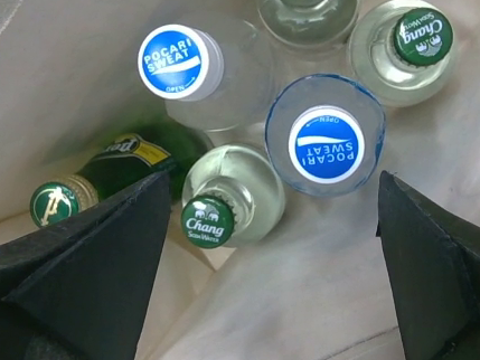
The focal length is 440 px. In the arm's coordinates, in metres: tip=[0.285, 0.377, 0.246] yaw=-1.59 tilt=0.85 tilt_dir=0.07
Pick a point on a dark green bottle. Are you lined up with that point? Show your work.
Dark green bottle: pixel (122, 162)
Going straight down, the gripper lands at: (286, 167)
Error right in the picture ≈ -0.102 m
Error up in the picture ≈ -0.005 m
Picture right, in the arm's axes = (cos(yaw), sin(yaw)) = (cos(-1.59), sin(-1.59)) = (-0.019, -1.000)
Picture up, in the arm's axes = (-sin(yaw), cos(yaw)) = (1.000, -0.019)
Move = error right × picture right + error up × picture up = -0.102 × (-0.019, -1.000) + (-0.005) × (1.000, -0.019) = (-0.003, 0.102) m
Target = tip + move = (0.285, 0.377) + (-0.003, 0.102) = (0.282, 0.479) m
Distance to move = √((-0.003)² + 0.102²) = 0.102 m
Lined up (within 0.02 m)? 0.102 ≥ 0.02, so no
